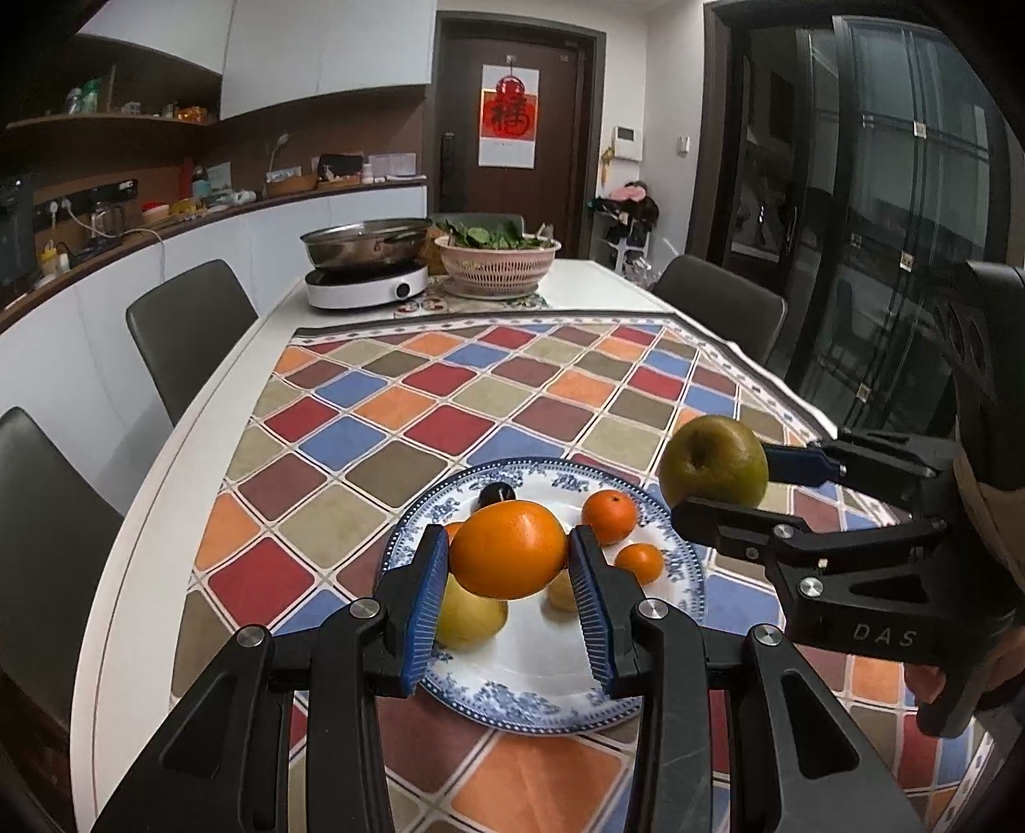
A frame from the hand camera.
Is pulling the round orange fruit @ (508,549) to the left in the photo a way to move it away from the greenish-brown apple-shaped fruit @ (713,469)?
yes
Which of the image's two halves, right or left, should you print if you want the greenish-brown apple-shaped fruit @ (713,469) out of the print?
left
